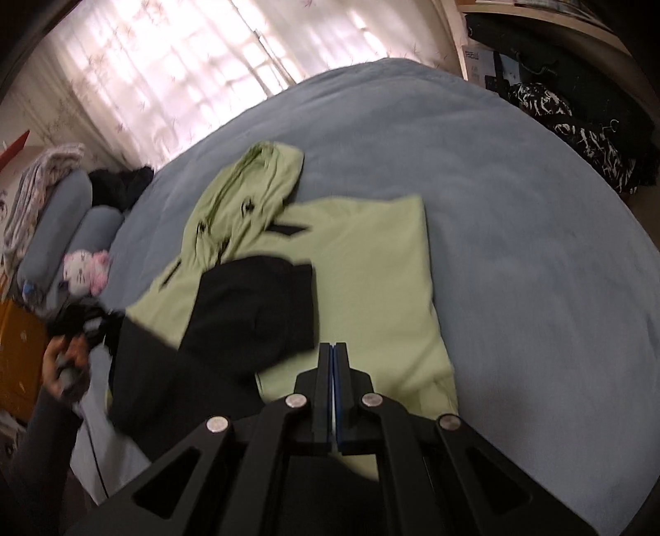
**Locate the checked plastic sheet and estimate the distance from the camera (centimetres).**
No checked plastic sheet in view, so I can't say.

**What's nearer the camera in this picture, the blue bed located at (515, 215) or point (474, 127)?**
I'd say the blue bed located at (515, 215).

